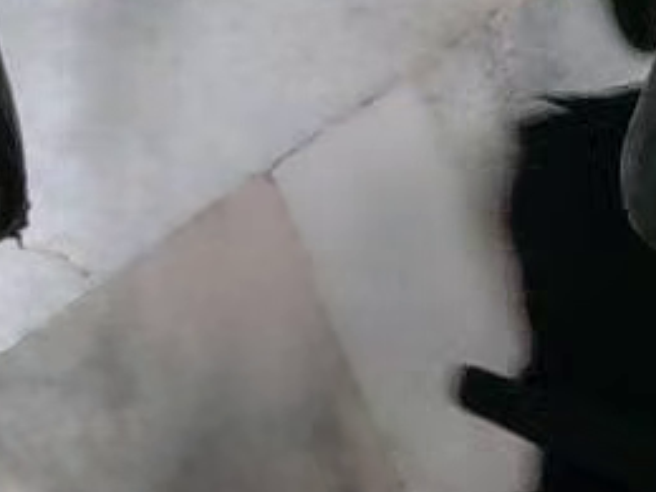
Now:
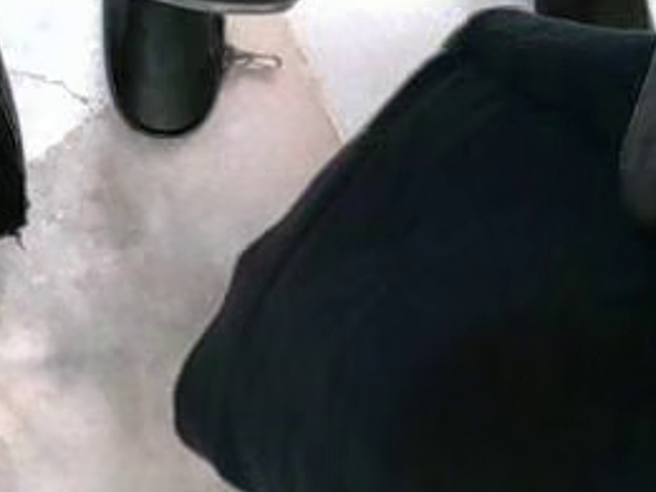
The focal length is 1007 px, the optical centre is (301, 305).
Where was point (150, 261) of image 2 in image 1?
[141, 423]
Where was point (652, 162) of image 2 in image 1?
on the gripper
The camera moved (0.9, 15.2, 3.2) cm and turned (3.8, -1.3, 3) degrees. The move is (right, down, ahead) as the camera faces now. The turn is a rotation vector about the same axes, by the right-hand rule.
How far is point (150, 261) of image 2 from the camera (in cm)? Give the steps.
In image 1: (141, 423)
Lens distortion: small
With the camera's turn undone = (141, 423) rotated by (-3.8, 1.3, -3) degrees = (171, 499)
Parallax in y = 499 - 261 = 238 px
Pixels from centre = 499 - 305 = 194 px
Depth = (focal length * move down - pixels from centre * move ahead) / parallax = (1007 * 15.2 - 194 * 3.2) / 238 = (15306.4 - 620.8) / 238 = 14685.6 / 238 = 61.7 cm
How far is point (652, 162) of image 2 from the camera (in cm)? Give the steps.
In image 1: it moves with the camera, so can't triangulate
Estimated depth ~ 9.2 cm
